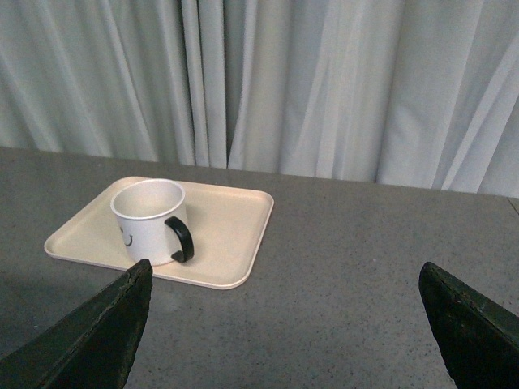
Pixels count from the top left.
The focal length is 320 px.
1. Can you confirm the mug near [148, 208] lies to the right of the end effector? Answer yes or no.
No
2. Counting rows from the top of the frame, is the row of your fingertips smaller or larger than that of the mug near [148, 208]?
The row number is larger for the fingertips.
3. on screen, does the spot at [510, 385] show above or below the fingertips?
In the photo, the spot at [510, 385] is below the fingertips.
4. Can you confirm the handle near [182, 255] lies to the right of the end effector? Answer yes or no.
No
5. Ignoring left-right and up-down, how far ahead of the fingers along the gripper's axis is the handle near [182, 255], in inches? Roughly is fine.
The approach depth from the fingertips to the handle near [182, 255] is about 10 in.
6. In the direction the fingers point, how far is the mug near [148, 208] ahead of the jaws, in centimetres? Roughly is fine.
The forward offset of the mug near [148, 208] from the gripper's fingertips along the approach axis is 32 cm.
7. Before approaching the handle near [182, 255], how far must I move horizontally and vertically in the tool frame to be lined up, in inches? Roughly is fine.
To line the gripper up with the handle near [182, 255] in its own frame, it should move 4 in to the left and 8 in down.
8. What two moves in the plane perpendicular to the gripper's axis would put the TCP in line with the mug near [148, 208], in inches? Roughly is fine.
To center the mug near [148, 208] on the tool axis, the gripper moves 7 in to the left and 7 in down.
